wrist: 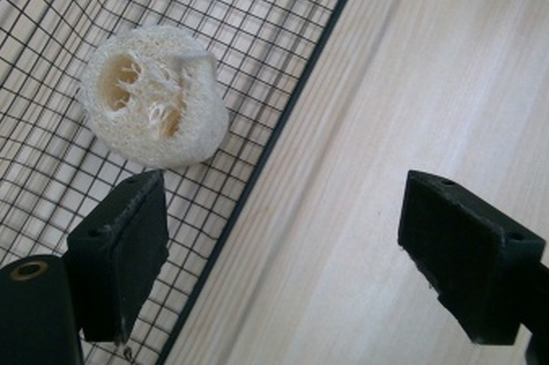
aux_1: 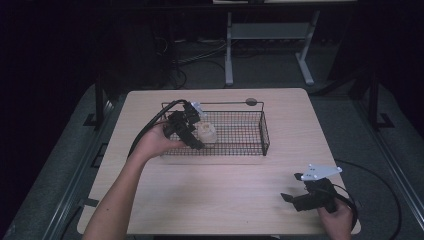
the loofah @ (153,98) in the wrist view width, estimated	0.06 m.
